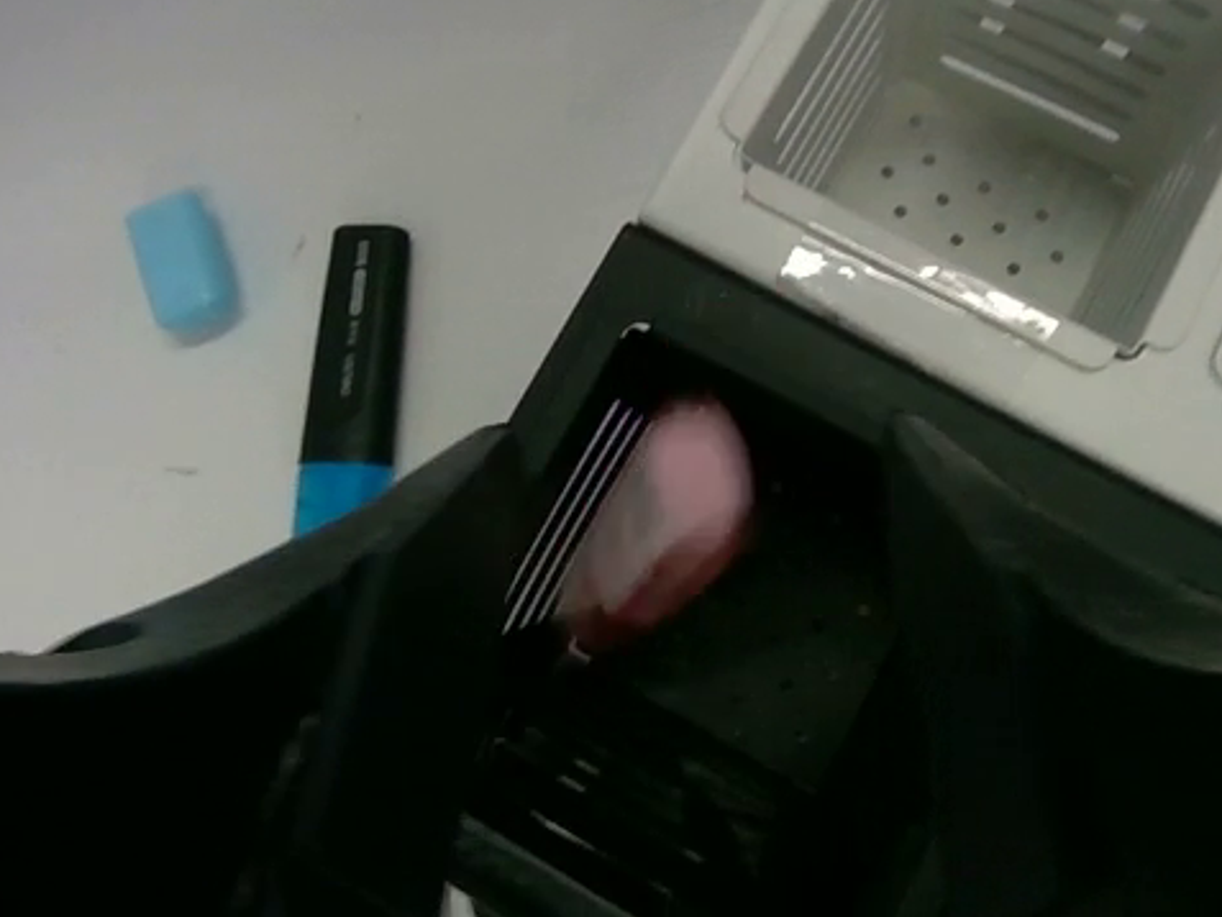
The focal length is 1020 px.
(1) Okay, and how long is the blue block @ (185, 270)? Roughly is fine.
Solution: Around 4 cm
